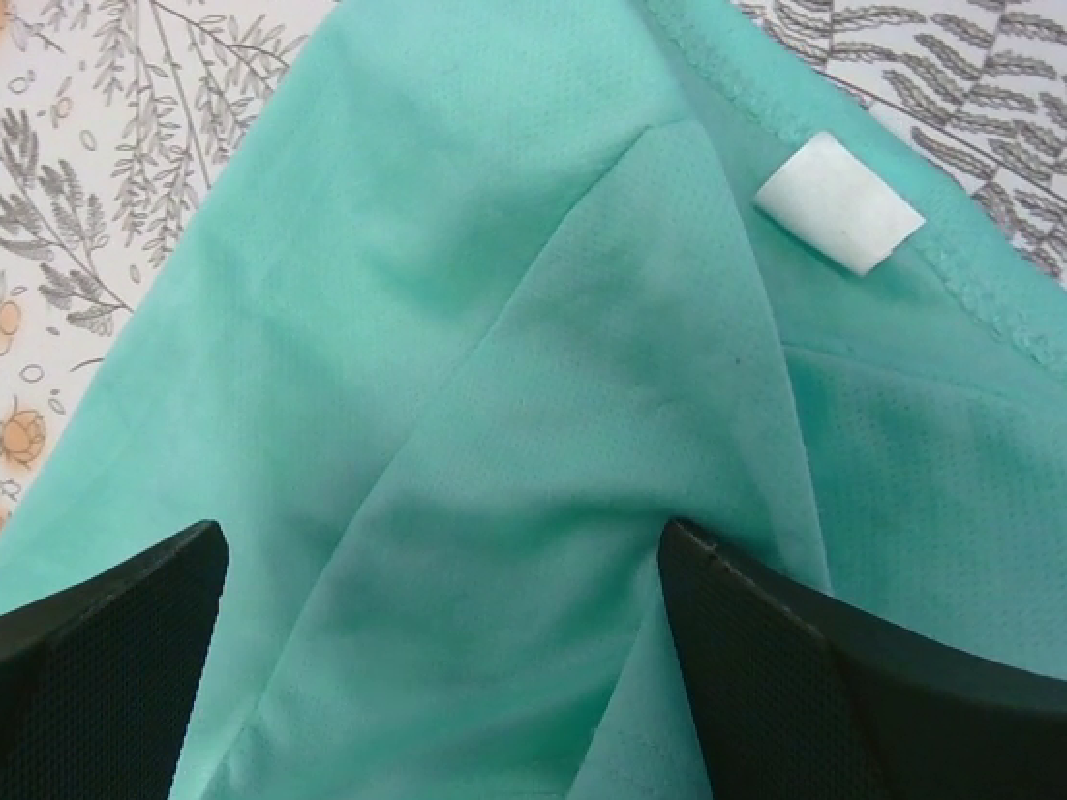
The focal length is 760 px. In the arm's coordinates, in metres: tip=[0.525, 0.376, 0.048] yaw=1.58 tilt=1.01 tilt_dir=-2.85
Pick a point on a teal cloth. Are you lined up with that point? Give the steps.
Teal cloth: at (479, 324)
Going straight down, the gripper lands at: (445, 535)
Gap right in the picture ≈ 0.005 m
Gap up in the picture ≈ 0.043 m
Picture right, in the arm's axes = (cos(yaw), sin(yaw)) = (cos(1.58), sin(1.58)) = (-0.009, 1.000)
Picture up, in the arm's axes = (-sin(yaw), cos(yaw)) = (-1.000, -0.009)
Move = gap right * picture right + gap up * picture up = 0.005 * (-0.009, 1.000) + 0.043 * (-1.000, -0.009) = (-0.043, 0.005) m
New position = tip + move = (0.525, 0.376) + (-0.043, 0.005) = (0.482, 0.381) m
Length of the move = sqrt((-0.043)^2 + 0.005^2) = 0.043 m
Lined up (within 0.02 m)? 0.043 >= 0.02, so no
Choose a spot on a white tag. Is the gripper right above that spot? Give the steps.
White tag: at (823, 192)
Going straight down, the gripper lands at: (445, 535)
Gap right in the picture ≈ 0.071 m
Gap up in the picture ≈ 0.061 m
Picture right, in the arm's axes = (cos(yaw), sin(yaw)) = (cos(1.58), sin(1.58)) = (-0.009, 1.000)
Picture up, in the arm's axes = (-sin(yaw), cos(yaw)) = (-1.000, -0.009)
Move = gap right * picture right + gap up * picture up = 0.071 * (-0.009, 1.000) + 0.061 * (-1.000, -0.009) = (-0.062, 0.070) m
New position = tip + move = (0.525, 0.376) + (-0.062, 0.070) = (0.463, 0.446) m
Length of the move = sqrt((-0.062)^2 + 0.070^2) = 0.094 m
Lined up (within 0.02 m)? 0.094 >= 0.02, so no
